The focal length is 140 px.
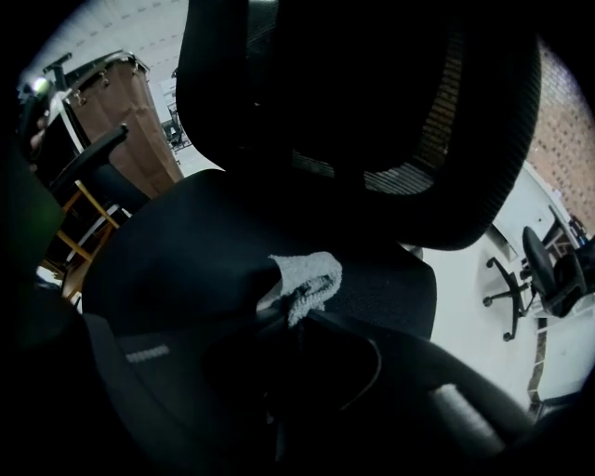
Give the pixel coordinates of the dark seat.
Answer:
[178, 250]

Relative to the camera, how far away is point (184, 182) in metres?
0.26

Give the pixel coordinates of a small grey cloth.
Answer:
[305, 278]
